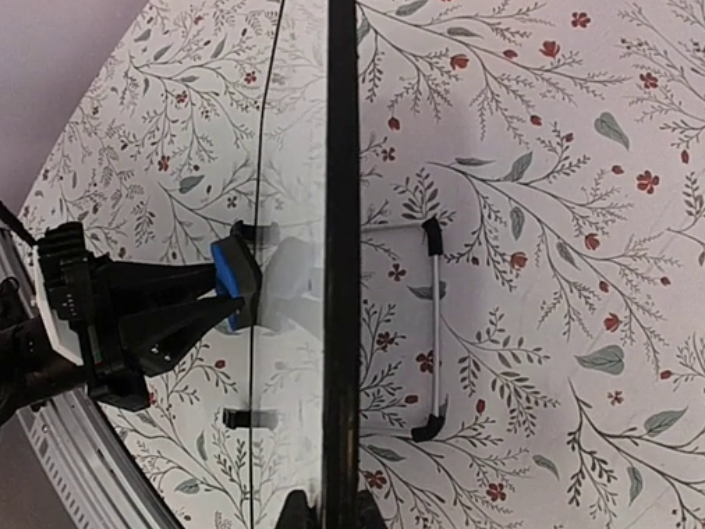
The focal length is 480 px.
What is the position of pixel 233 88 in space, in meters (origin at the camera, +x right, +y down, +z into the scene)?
(-0.116, -0.174, 0.437)

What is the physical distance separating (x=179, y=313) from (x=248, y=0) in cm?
36.7

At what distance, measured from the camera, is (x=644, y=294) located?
27.5cm

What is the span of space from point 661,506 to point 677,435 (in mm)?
50

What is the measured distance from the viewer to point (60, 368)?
0.837ft

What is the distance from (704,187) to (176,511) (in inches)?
20.23

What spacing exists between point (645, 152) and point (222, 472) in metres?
0.42

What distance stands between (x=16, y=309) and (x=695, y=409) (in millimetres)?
735

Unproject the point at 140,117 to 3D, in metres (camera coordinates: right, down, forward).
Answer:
(-0.241, -0.169, 0.489)

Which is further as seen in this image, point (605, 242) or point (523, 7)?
point (523, 7)

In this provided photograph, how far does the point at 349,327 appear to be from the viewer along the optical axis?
0.07 m

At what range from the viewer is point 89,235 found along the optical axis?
49.1cm

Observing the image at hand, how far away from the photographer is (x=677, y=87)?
28.0cm

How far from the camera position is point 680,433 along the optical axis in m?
0.25

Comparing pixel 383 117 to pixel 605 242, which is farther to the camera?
pixel 383 117

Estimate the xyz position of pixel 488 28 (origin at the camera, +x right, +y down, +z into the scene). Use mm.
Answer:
(113, -192, 345)

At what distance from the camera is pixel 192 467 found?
1.264ft

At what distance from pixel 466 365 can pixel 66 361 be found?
0.862ft

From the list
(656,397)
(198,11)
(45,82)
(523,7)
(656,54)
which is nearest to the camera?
(656,397)

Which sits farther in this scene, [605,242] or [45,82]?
[45,82]

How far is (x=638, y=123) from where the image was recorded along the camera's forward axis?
0.29 metres

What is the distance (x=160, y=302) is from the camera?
276 mm

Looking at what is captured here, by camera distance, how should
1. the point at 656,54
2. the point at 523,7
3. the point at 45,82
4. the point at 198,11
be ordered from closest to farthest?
the point at 656,54 < the point at 523,7 < the point at 198,11 < the point at 45,82
